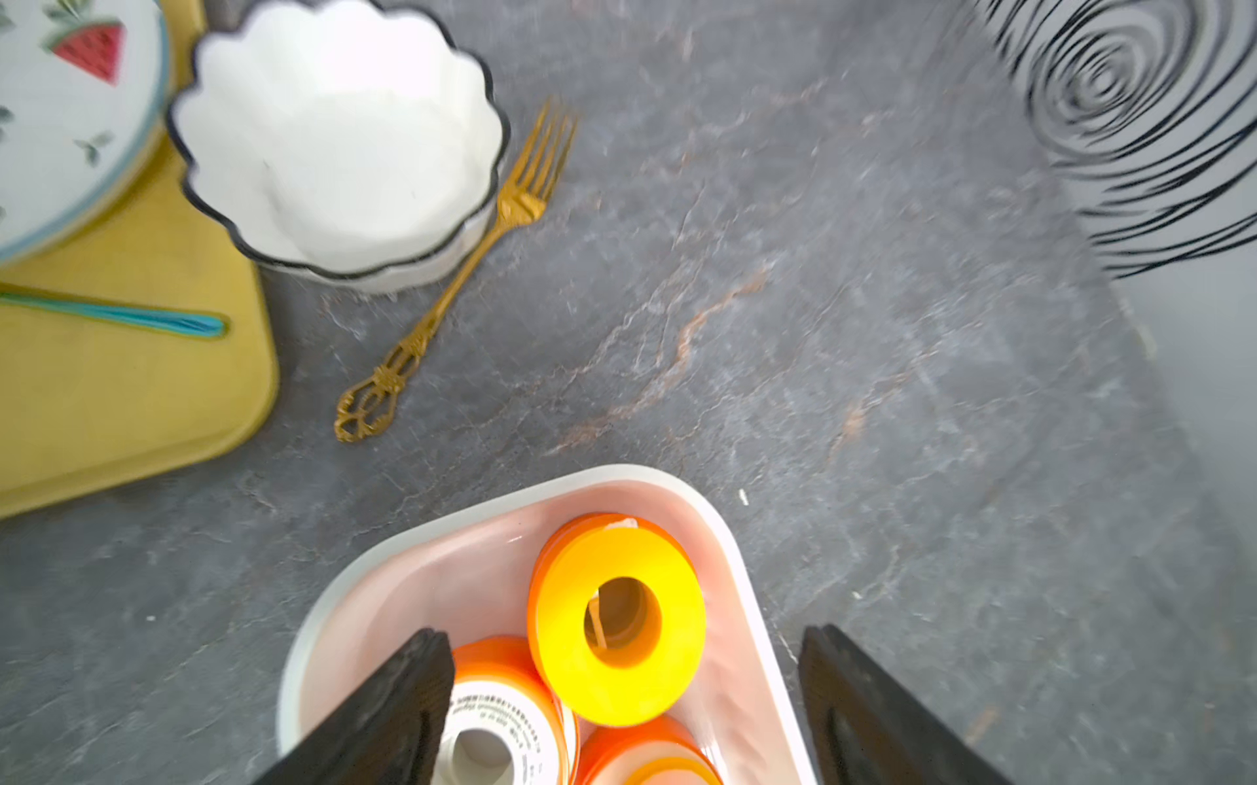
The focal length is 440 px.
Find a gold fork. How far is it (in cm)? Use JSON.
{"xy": [462, 272], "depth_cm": 23.6}
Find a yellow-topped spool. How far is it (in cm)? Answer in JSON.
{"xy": [565, 653], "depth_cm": 14.7}
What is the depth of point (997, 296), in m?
0.309
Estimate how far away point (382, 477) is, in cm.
21.6
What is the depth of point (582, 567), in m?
0.154
